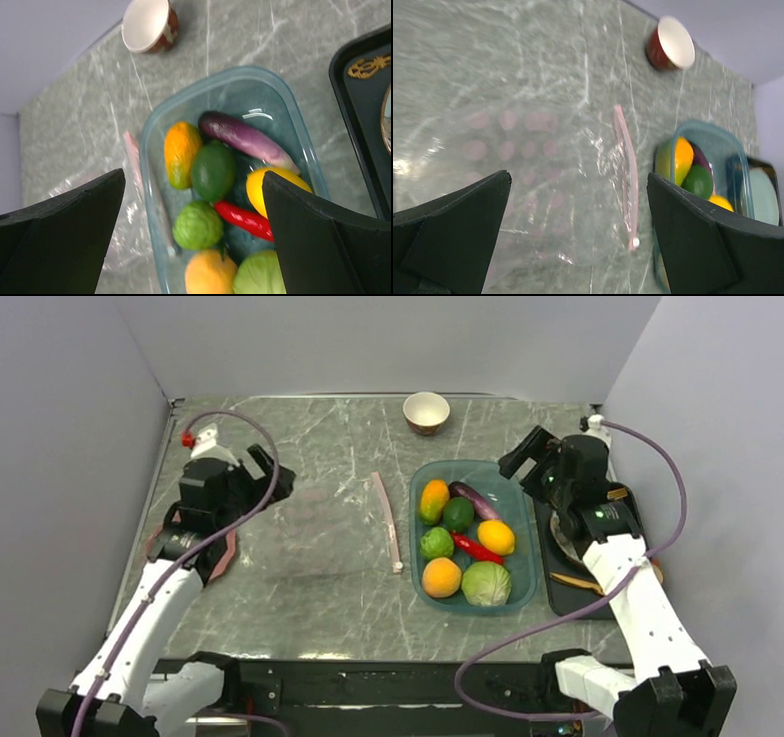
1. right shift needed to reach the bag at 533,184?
No.
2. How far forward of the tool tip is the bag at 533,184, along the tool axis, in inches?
It's 4.1 inches.
